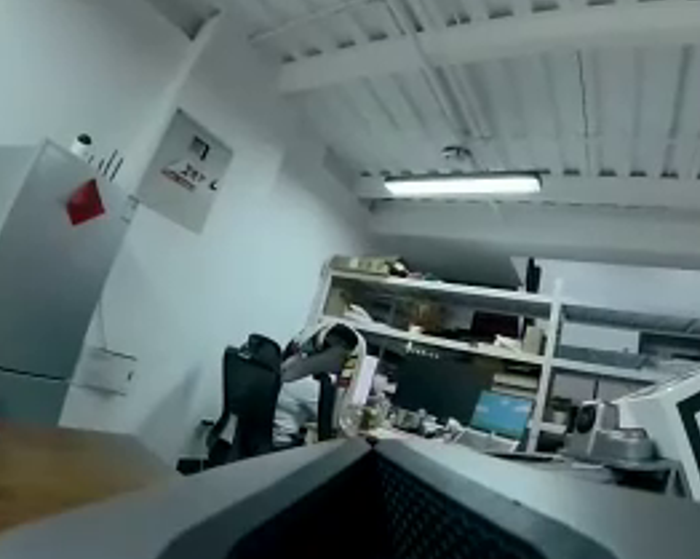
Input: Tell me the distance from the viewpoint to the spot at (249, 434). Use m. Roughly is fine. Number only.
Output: 2.23
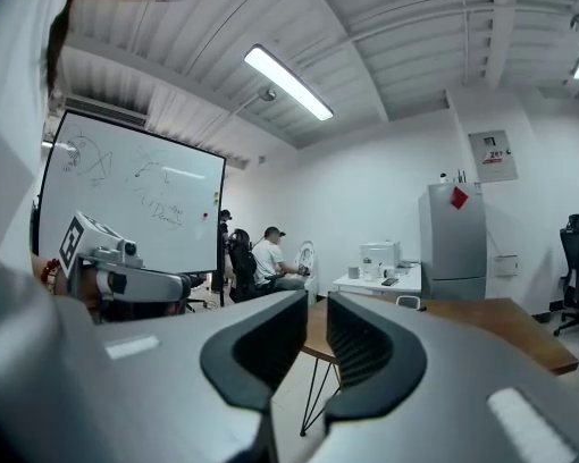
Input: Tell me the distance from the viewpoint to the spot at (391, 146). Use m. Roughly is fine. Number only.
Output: 1.90
